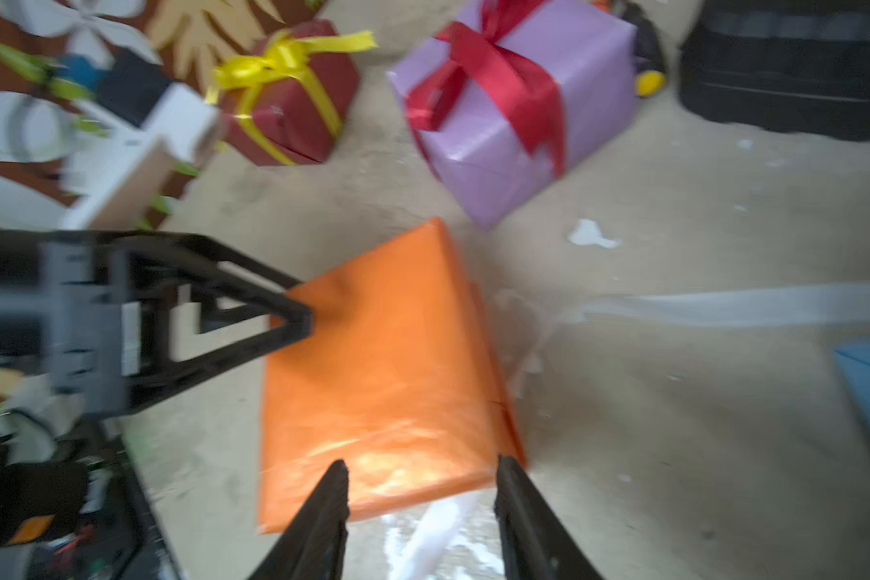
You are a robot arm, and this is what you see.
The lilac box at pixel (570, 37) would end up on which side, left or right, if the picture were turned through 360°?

Right.

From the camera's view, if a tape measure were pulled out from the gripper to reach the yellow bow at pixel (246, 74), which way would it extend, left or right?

Left.

